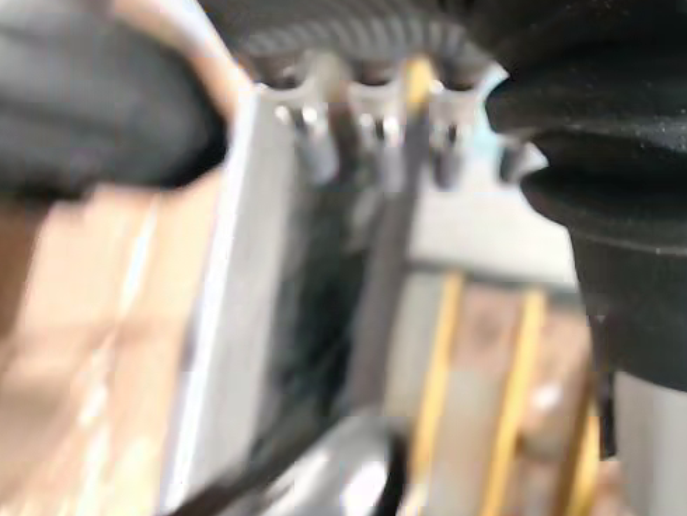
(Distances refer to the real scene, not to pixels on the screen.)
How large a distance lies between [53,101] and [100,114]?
0.083 ft

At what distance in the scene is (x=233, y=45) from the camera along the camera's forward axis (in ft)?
0.36

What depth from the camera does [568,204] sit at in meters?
0.07

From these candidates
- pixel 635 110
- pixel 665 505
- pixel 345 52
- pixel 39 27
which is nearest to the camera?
pixel 635 110

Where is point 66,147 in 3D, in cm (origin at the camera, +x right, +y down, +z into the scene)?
(-14.0, -5.6, 23.8)

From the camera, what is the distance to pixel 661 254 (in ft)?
0.20

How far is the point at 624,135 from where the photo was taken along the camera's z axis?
53 mm

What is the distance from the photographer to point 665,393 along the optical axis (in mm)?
67

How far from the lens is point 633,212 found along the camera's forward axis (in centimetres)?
5.6

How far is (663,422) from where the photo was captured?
68 millimetres

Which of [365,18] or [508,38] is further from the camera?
[365,18]

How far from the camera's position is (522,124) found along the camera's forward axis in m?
0.07

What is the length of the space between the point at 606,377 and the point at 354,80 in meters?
0.10

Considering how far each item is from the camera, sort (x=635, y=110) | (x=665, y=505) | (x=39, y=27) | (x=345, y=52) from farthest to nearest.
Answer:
(x=39, y=27)
(x=345, y=52)
(x=665, y=505)
(x=635, y=110)

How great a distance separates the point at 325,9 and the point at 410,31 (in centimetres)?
1.8

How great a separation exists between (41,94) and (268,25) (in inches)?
6.67

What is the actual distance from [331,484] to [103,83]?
234 mm

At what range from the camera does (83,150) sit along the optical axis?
0.811 feet

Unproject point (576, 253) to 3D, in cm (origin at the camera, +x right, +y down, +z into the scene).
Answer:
(4.4, -0.1, 7.6)

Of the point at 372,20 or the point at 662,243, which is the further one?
the point at 372,20

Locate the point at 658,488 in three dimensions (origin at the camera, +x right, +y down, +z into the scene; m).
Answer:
(0.060, 0.044, 0.072)
